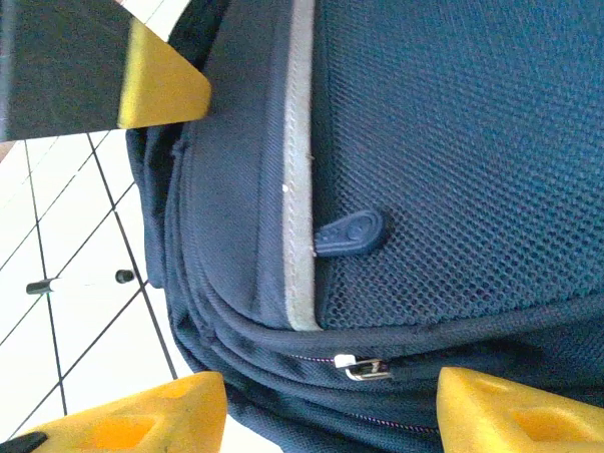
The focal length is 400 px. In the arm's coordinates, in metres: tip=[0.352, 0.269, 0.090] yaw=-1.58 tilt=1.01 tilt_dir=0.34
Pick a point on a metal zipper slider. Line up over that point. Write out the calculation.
Metal zipper slider: pixel (363, 368)
Where the gripper would land: (384, 401)
Gap right in the image ≈ -0.002 m
Gap up in the image ≈ 0.008 m
Image right, in the arm's axes = (cos(yaw), sin(yaw)) = (cos(-1.58), sin(-1.58)) = (-0.009, -1.000)
Image up, in the arm's axes = (-sin(yaw), cos(yaw)) = (1.000, -0.009)
Move = gap right × image right + gap up × image up = -0.002 × (-0.009, -1.000) + 0.008 × (1.000, -0.009) = (0.008, 0.002) m
Target = tip + move = (0.352, 0.269) + (0.008, 0.002) = (0.360, 0.271) m
Distance to move = √(0.008² + 0.002²) = 0.008 m
Lined up to begin with (within 0.02 m)? 0.008 < 0.02, so yes
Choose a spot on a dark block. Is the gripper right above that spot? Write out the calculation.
Dark block: pixel (65, 75)
Where the gripper would land: (384, 401)
Gap right in the image ≈ -0.061 m
Gap up in the image ≈ 0.089 m
Image right, in the arm's axes = (cos(yaw), sin(yaw)) = (cos(-1.58), sin(-1.58)) = (-0.009, -1.000)
Image up, in the arm's axes = (-sin(yaw), cos(yaw)) = (1.000, -0.009)
Move = gap right × image right + gap up × image up = -0.061 × (-0.009, -1.000) + 0.089 × (1.000, -0.009) = (0.090, 0.060) m
Target = tip + move = (0.352, 0.269) + (0.090, 0.060) = (0.442, 0.329) m
Distance to move = √(0.090² + 0.060²) = 0.108 m
Lined up (within 0.02 m)? 0.108 ≥ 0.02, so no
